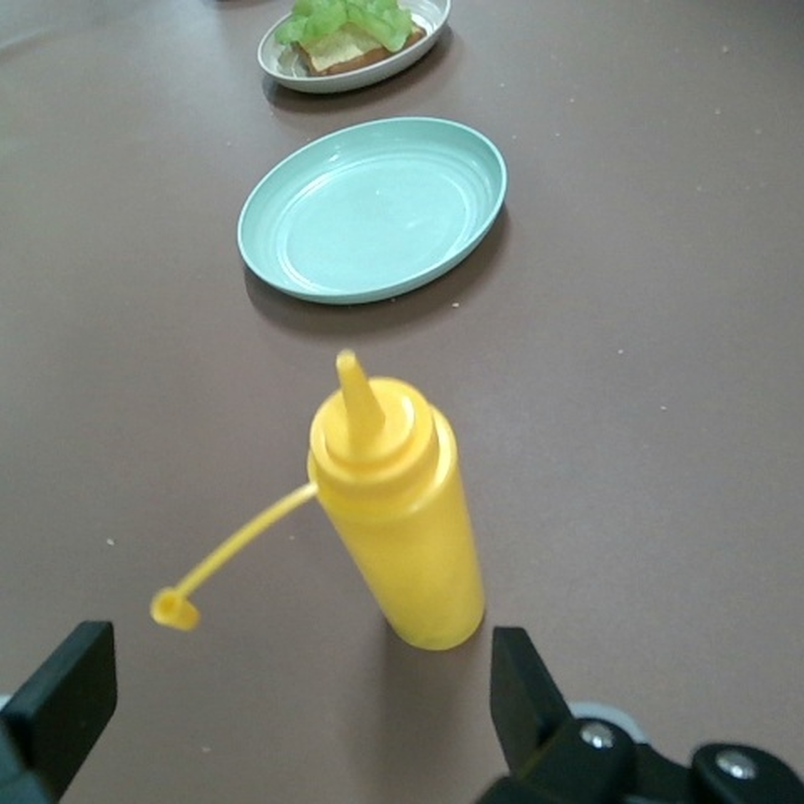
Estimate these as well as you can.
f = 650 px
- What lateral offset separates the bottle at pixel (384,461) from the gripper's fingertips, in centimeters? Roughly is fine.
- The side-to-side move that centers the gripper on the bottle at pixel (384,461) is 2 centimeters to the right.
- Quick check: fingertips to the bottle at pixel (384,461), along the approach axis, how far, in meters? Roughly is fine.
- Depth-wise, along the approach, the bottle at pixel (384,461) lies in front of the fingers by 0.02 meters.
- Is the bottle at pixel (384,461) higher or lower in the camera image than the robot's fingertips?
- In the camera image, the bottle at pixel (384,461) appears higher than the robot's fingertips.
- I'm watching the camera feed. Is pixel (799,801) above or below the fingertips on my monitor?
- Pixel (799,801) appears below the fingertips in the picture.
